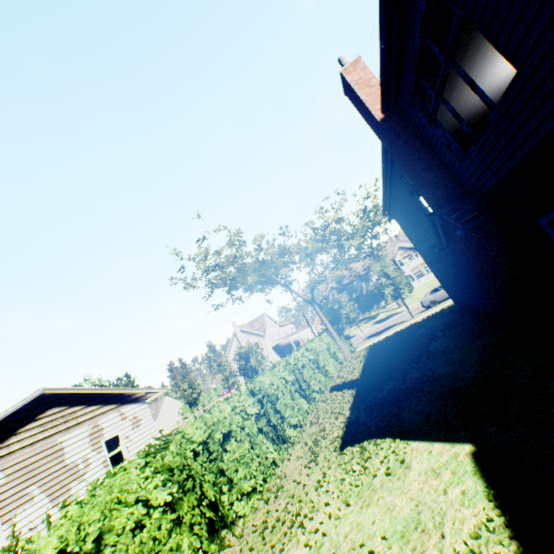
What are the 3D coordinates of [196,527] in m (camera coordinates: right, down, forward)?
(-1.51, 4.69, 5.18)

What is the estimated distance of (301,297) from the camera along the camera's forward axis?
75.8ft

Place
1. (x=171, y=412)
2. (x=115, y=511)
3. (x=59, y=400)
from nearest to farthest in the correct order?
(x=115, y=511) < (x=59, y=400) < (x=171, y=412)

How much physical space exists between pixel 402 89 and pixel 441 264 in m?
9.02

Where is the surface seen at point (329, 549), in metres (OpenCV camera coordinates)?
(0.78, 4.05, 4.12)

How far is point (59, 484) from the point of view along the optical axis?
11359 mm

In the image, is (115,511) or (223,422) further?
(223,422)

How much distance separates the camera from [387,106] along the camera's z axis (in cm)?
708

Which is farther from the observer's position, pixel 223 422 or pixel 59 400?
pixel 59 400

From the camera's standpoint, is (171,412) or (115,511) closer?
(115,511)

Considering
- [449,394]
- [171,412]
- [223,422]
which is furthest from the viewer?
[171,412]

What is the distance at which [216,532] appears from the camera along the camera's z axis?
6262 millimetres

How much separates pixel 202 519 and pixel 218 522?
0.47 metres

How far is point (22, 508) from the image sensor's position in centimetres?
1018

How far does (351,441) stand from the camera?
7066 millimetres

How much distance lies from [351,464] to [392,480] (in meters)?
1.35

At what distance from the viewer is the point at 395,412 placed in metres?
7.34

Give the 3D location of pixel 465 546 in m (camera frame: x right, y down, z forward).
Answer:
(2.07, 2.96, 3.04)

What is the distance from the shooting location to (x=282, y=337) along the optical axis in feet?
213

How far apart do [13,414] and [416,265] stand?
181 feet

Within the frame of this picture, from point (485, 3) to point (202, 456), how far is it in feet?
29.6

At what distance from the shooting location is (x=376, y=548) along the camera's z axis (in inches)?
146

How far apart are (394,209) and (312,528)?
578 inches
